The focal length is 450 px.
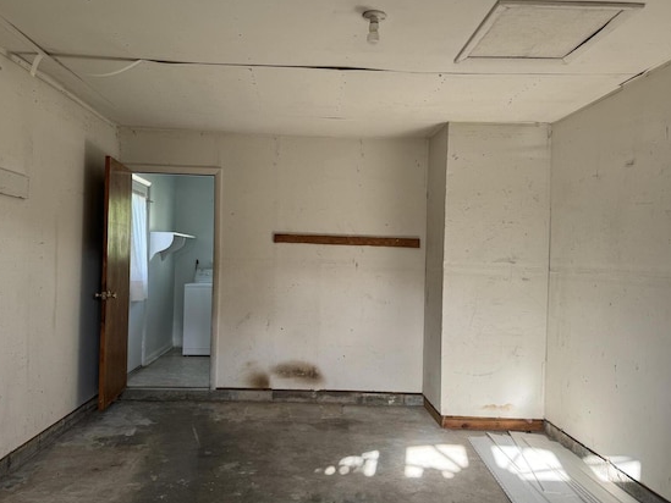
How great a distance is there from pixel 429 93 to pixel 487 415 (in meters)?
2.53

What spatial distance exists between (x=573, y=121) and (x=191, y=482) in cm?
356

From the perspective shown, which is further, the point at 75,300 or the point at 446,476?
the point at 75,300

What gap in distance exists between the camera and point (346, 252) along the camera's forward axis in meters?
4.21

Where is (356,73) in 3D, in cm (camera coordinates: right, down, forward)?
(12, -108, 276)

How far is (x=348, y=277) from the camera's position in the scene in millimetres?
4209

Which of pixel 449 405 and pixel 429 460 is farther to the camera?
pixel 449 405

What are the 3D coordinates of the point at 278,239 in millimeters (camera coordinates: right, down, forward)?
(-535, -107, 4158)

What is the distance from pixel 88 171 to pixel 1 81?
1119mm

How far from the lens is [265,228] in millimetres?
4163

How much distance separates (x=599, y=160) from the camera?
3071mm

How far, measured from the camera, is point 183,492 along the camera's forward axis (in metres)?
2.48

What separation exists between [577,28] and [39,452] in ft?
12.9

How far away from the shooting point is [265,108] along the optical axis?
342 cm

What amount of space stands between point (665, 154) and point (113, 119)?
13.0 feet

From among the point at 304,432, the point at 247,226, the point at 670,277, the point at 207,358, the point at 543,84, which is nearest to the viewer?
the point at 670,277

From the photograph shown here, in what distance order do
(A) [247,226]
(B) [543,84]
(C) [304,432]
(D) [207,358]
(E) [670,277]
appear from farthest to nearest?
(D) [207,358], (A) [247,226], (C) [304,432], (B) [543,84], (E) [670,277]

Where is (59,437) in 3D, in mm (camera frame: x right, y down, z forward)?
(-1952, 1316, 3091)

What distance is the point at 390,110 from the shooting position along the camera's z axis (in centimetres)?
343

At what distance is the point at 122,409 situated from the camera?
12.4 ft

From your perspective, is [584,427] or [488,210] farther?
[488,210]

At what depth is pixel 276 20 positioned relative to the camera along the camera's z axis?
214cm

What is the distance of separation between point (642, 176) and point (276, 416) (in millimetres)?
3076
